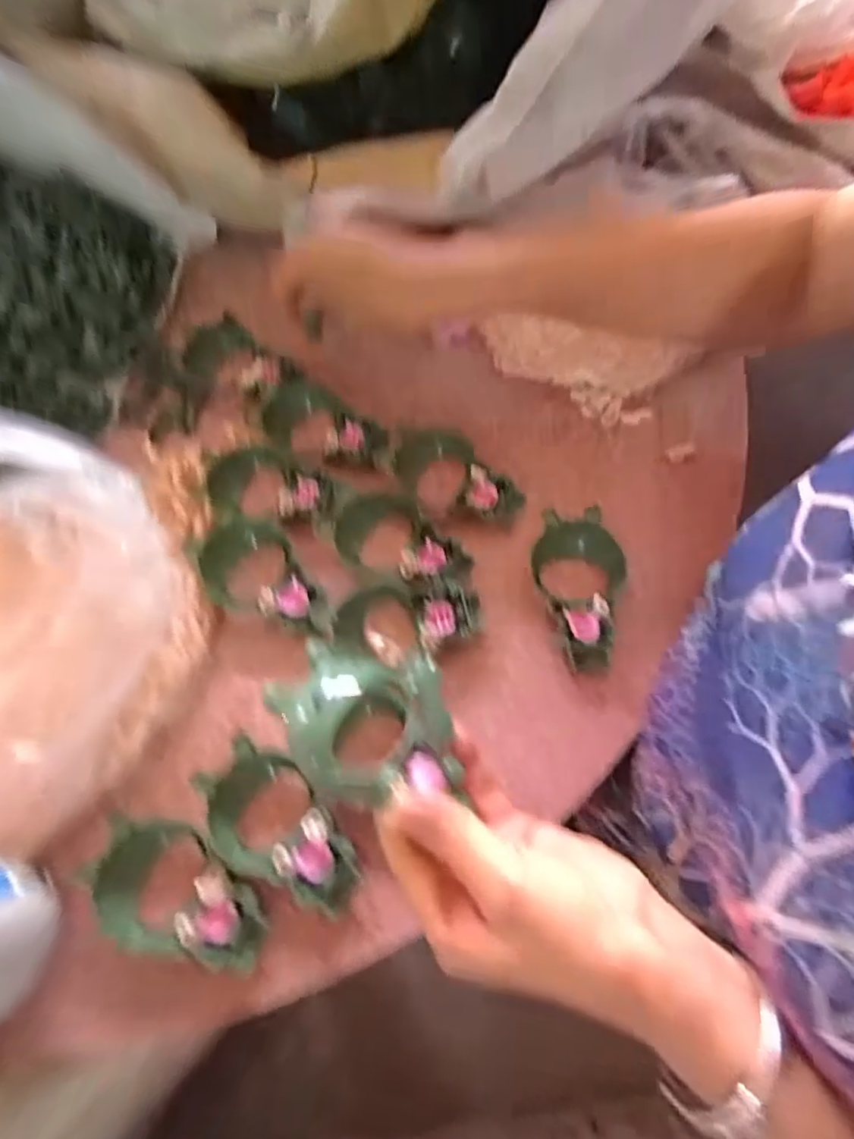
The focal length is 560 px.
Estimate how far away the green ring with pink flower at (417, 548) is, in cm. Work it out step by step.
Edge pixels: (335, 518), (472, 561)
True size ≈ 9.5 cm
Apparent size = sqrt((472 - 335)^2 + (561 - 518)^2) = 144 px
Depth = focal length * true size / apparent size = 560 * 9.5 / 144 = 36.9 cm
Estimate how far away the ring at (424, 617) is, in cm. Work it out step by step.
Edge pixels: (331, 618), (479, 626)
True size ≈ 9.1 cm
Apparent size = sqrt((479 - 331)^2 + (626 - 618)^2) = 148 px
Depth = focal length * true size / apparent size = 560 * 9.1 / 148 = 34.4 cm
